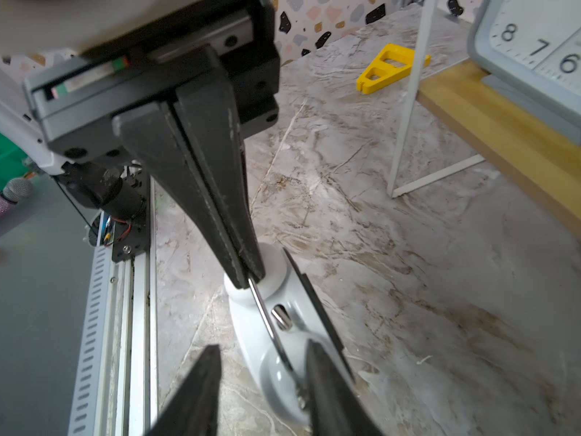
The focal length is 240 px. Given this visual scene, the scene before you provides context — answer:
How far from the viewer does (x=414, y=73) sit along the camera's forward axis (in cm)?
23.2

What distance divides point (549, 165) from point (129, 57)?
0.248 m

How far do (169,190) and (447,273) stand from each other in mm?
325

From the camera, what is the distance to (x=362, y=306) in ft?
1.006

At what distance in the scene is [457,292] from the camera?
0.298 meters

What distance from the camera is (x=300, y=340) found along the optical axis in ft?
0.350

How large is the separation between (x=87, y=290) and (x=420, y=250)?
20.54 inches

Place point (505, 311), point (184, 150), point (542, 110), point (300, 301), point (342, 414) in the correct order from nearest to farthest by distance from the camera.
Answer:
1. point (342, 414)
2. point (184, 150)
3. point (300, 301)
4. point (542, 110)
5. point (505, 311)

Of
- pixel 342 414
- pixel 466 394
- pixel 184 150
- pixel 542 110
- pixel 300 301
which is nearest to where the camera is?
pixel 342 414

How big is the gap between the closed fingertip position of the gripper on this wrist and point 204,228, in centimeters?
5.3

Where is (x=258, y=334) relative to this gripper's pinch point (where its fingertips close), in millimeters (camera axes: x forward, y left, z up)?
(21, 6, -2)

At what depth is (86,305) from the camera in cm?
36.9

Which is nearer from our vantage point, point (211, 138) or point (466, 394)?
point (211, 138)

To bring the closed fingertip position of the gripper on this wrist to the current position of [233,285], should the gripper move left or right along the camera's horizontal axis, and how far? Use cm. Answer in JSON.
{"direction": "left", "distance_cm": 1.9}

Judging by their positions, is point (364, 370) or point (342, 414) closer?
point (342, 414)

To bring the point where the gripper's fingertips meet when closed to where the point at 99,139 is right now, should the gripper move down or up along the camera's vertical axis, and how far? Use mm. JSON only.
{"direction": "up", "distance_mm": 78}

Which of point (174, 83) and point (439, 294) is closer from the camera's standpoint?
point (174, 83)

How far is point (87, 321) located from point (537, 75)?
0.582 metres

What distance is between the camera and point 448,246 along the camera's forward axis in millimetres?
325

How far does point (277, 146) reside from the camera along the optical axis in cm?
47.4

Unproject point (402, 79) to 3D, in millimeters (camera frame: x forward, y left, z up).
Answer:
(499, -212, 251)

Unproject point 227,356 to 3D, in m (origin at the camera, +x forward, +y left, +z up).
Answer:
(0.302, 0.082, -0.163)

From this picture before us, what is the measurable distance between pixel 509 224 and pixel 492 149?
0.183m

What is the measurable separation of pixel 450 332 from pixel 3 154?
3.201 feet

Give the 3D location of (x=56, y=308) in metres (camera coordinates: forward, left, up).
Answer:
(0.378, 0.405, -0.146)

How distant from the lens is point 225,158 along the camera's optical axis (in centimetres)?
8.9

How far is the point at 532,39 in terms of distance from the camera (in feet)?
0.638
